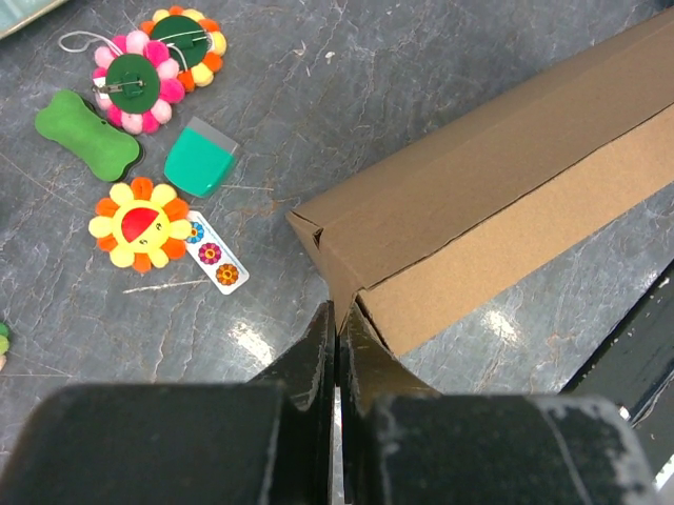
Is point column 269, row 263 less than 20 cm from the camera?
no
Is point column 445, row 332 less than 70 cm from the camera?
yes
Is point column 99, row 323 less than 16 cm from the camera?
no
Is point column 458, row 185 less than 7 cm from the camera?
no
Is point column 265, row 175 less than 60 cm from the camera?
yes
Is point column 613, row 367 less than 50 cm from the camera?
yes
